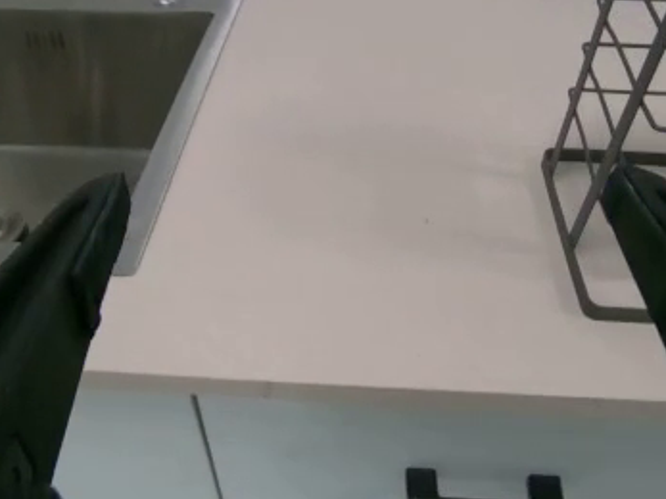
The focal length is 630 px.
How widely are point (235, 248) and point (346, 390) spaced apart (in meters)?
0.120

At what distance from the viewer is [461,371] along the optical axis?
33.5 centimetres

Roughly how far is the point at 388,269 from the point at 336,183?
8.6 centimetres

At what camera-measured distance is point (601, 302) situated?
366 millimetres

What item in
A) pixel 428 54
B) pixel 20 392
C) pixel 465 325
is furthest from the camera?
pixel 428 54

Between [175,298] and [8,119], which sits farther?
[8,119]

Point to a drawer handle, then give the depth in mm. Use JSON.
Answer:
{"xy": [482, 494], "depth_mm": 425}

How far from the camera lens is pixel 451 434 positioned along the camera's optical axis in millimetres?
377

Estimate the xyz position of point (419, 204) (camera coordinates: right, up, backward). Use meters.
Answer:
(0.058, 0.030, -0.425)

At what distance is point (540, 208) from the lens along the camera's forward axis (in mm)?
422

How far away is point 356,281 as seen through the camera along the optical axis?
37.6cm

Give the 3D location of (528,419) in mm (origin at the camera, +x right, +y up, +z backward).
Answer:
(111, -97, -361)

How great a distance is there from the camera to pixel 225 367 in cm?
33.2

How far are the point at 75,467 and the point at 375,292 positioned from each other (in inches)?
9.87

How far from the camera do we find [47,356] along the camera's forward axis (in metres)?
0.090

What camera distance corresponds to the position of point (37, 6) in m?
0.630

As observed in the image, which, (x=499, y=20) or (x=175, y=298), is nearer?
(x=175, y=298)

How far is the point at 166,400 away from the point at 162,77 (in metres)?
0.407
